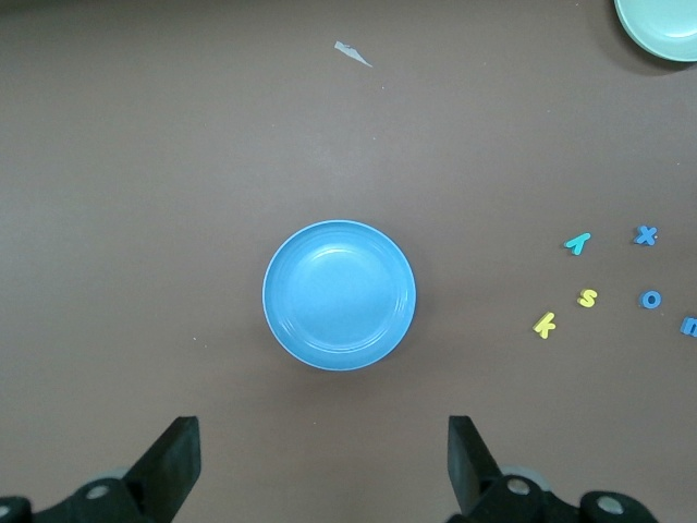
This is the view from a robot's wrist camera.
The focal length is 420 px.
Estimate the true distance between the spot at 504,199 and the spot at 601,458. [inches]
Straight line: 15.6 inches.
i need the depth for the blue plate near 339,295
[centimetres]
It's 56.2 centimetres away.
